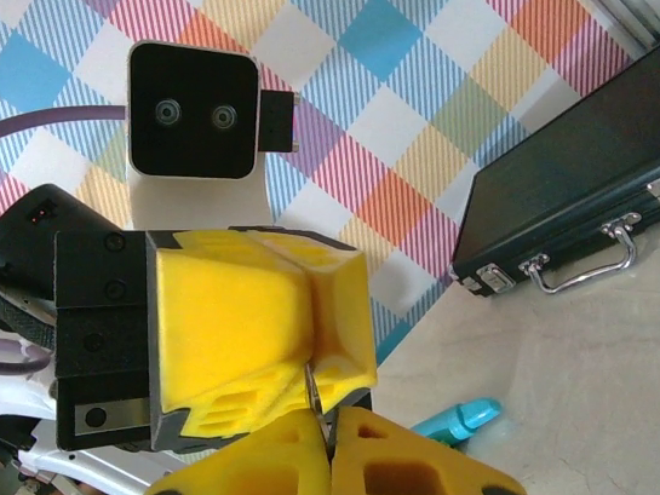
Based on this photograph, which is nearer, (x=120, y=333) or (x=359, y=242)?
(x=120, y=333)

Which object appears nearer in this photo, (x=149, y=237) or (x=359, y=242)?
(x=149, y=237)

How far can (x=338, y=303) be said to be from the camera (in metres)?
0.089

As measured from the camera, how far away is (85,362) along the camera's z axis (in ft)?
0.454

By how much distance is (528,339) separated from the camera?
1.600ft

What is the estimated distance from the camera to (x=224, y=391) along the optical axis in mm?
89

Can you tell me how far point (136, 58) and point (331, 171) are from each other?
1.905 feet

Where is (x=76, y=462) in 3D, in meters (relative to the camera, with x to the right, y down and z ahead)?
(-0.230, 0.196, 0.421)

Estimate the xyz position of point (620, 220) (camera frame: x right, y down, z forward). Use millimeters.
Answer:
(266, -24, 437)

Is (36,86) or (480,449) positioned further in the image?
(36,86)

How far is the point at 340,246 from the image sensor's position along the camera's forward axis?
0.414 feet

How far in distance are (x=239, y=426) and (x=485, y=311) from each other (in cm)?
51.7

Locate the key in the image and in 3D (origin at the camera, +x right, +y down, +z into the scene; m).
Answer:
[314,392], at (-0.003, 0.028, 0.089)

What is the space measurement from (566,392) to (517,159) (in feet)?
1.046

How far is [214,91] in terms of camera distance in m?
0.157

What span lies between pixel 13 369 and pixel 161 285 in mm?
289

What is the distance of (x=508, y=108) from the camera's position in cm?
72.3

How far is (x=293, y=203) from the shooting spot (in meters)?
0.729
